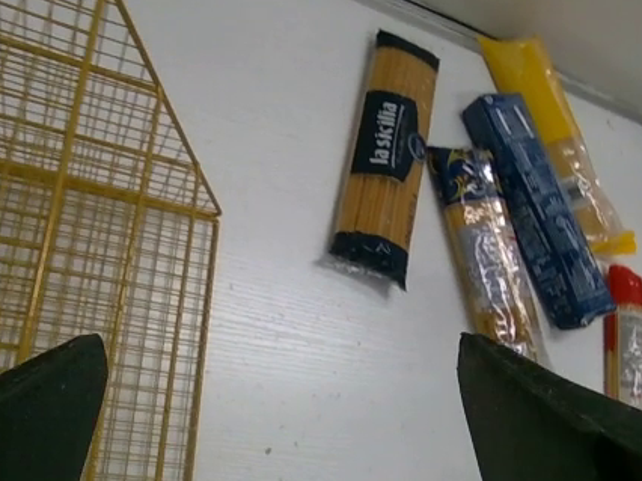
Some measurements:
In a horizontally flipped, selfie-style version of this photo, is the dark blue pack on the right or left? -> left
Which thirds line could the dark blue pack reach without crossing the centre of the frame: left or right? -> right
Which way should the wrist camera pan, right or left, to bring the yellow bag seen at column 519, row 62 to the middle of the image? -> right
